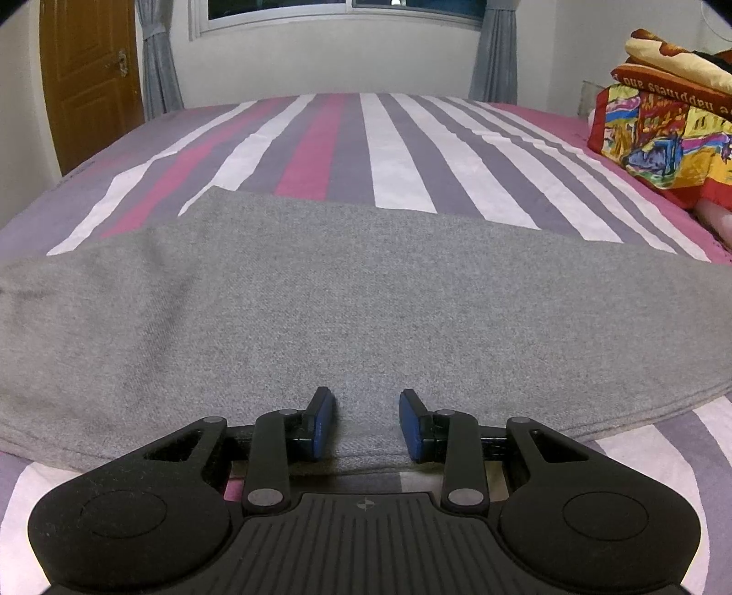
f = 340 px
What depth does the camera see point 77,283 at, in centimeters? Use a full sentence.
From the viewpoint of this photo, point 77,283 is 20.9 cm away.
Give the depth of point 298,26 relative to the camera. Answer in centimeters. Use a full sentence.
Point 298,26 sits 132.2 cm from the camera.
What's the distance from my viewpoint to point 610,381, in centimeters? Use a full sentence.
The z-distance from the camera to point 610,381 is 15.9 cm.
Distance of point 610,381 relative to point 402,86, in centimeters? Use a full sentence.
The Euclidean distance from point 402,86 to point 610,381 measures 195.3 cm.
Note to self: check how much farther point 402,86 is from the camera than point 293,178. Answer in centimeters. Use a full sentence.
Relative to the camera, point 402,86 is deeper than point 293,178 by 123.1 cm.
